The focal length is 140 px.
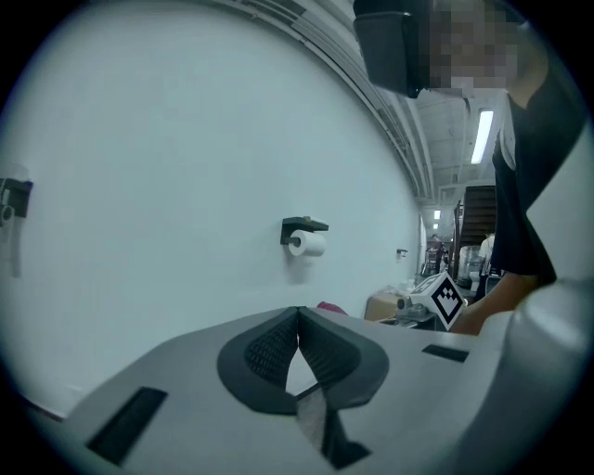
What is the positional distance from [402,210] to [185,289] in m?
2.41

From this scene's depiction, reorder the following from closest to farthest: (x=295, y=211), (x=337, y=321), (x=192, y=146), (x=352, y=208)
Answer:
1. (x=337, y=321)
2. (x=192, y=146)
3. (x=295, y=211)
4. (x=352, y=208)

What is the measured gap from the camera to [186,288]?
0.32 meters

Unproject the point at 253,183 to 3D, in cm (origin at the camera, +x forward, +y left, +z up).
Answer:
(45.1, 14.9, 18.2)

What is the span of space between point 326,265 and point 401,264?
1.77 metres

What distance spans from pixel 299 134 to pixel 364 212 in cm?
67.4

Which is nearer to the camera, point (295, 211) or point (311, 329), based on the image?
point (311, 329)

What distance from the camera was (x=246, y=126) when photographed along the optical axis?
41.9 centimetres

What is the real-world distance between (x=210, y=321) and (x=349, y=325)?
463mm

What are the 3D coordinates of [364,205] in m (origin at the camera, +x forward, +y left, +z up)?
(0.944, -0.481, 0.223)

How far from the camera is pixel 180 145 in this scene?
11.63 inches

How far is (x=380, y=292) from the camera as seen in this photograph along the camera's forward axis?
3.744 feet

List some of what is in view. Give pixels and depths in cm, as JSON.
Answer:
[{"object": "toilet roll holder", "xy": [297, 224], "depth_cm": 47.5}]

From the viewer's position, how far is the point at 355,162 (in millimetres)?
883

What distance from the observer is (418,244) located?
3.08 meters

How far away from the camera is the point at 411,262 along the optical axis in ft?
7.94

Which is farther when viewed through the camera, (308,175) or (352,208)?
(352,208)

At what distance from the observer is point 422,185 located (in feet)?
7.66
